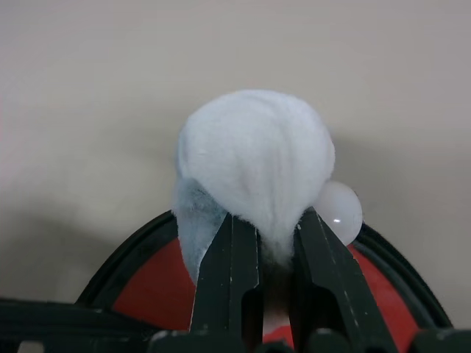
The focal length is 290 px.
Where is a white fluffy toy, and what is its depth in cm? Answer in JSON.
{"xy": [255, 154], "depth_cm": 7.2}
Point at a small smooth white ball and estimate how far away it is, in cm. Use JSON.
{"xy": [337, 205], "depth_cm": 9.3}
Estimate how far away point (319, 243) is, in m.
0.07
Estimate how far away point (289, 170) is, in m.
0.07
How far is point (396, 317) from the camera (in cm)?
11.1
